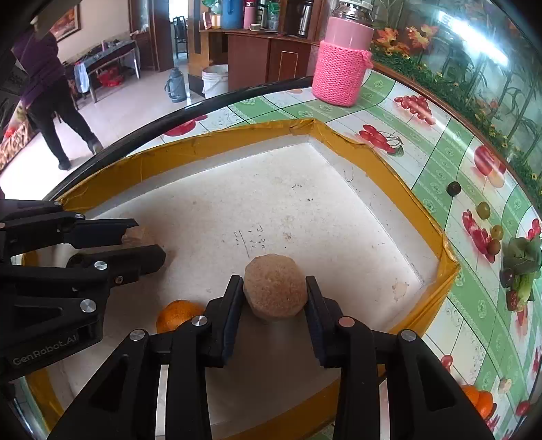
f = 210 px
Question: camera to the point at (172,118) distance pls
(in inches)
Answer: 8.5

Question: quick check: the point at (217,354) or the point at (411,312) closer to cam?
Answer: point at (217,354)

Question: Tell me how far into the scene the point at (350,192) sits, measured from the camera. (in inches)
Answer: 6.9

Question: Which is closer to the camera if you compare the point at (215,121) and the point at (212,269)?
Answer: point at (212,269)

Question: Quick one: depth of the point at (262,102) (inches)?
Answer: 10.2

